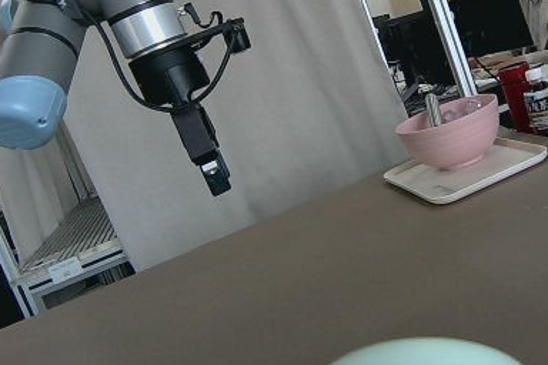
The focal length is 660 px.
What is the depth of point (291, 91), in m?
1.934
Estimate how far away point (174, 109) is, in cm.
66.3
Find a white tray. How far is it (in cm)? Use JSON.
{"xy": [437, 186], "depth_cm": 113.5}
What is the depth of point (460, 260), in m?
0.813
